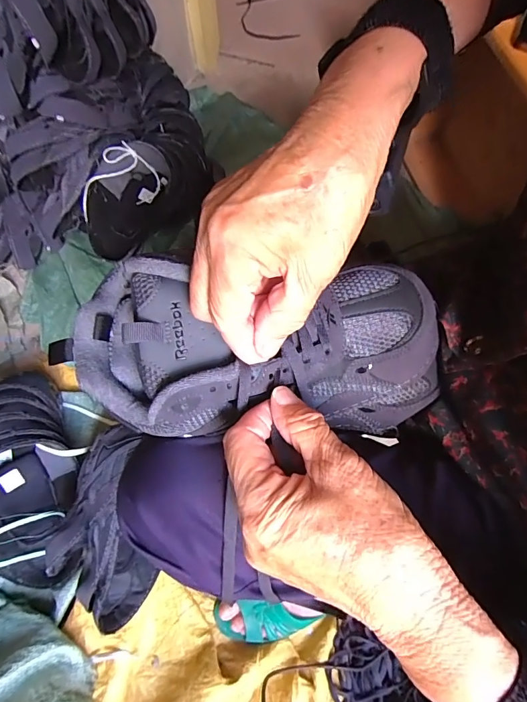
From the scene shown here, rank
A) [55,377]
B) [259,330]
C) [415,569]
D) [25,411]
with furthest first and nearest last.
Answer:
[55,377]
[25,411]
[259,330]
[415,569]

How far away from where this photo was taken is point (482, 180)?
809 millimetres

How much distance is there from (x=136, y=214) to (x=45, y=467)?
0.488m

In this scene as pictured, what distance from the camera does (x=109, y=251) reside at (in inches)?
28.48

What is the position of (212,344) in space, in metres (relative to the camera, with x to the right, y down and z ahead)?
(-0.030, -0.003, 0.236)

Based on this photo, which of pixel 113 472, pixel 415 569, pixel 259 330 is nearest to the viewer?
pixel 415 569

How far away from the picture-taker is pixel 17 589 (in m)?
0.602

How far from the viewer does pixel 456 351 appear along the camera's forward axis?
0.849 feet

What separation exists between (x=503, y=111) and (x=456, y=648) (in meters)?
0.857

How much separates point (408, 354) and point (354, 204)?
0.115 meters

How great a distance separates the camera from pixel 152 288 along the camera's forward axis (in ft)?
0.779

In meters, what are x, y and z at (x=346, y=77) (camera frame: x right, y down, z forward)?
(0.038, -0.125, 0.185)

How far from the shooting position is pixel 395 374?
0.267 meters

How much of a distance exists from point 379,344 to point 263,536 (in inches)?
5.51

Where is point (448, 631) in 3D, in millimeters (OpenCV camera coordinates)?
(74, 112, 155)

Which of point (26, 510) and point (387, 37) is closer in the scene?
point (387, 37)

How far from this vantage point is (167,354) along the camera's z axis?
0.233 m

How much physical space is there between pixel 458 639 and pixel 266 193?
0.654 feet

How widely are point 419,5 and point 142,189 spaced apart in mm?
720

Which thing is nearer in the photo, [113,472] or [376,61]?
[376,61]

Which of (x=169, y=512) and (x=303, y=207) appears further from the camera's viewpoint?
(x=169, y=512)

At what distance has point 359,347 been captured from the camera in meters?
0.258

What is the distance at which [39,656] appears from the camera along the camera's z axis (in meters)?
0.511
